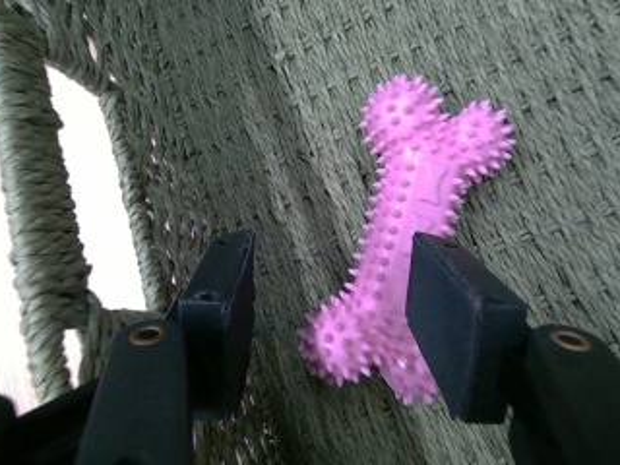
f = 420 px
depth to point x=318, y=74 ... 0.21 m
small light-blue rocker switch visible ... false
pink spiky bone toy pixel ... x=423, y=185
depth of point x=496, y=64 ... 0.19 m
